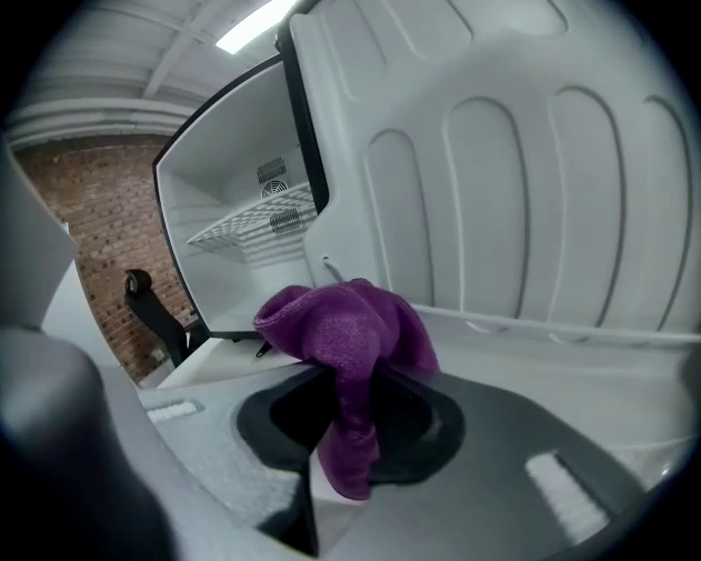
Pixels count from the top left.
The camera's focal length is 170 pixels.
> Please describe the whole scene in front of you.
A purple cloth is held between the dark fingertips of my grey gripper. Behind it is an open mini fridge with a white wire shelf, and its ribbed white inner door fills much of the right side. A brick wall, a black chair-like object and a white ceiling with a bright light can be seen in the background.
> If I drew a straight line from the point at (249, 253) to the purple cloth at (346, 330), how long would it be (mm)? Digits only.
489
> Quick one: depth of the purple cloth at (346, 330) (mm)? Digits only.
86
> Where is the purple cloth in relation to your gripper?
The purple cloth is between the gripper's fingers.
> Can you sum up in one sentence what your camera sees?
My gripper is holding a purple cloth in front of a small open fridge with a white interior.
